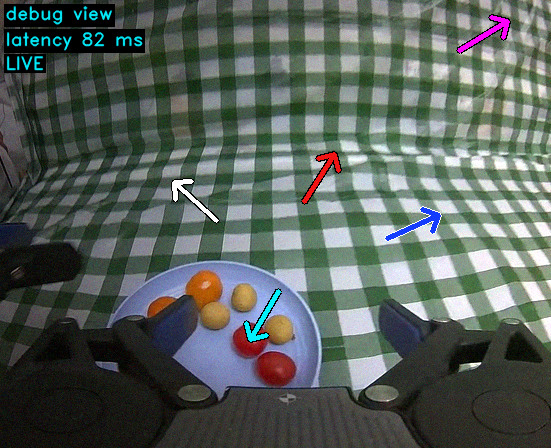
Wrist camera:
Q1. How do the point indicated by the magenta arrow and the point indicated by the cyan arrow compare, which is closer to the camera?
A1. the point indicated by the cyan arrow

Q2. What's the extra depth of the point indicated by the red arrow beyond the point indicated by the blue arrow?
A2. about 4.6 inches

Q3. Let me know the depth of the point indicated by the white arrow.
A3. about 19.7 inches

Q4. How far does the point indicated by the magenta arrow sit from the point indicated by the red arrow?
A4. about 20.5 inches

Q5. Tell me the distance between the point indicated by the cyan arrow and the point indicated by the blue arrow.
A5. about 12.8 inches

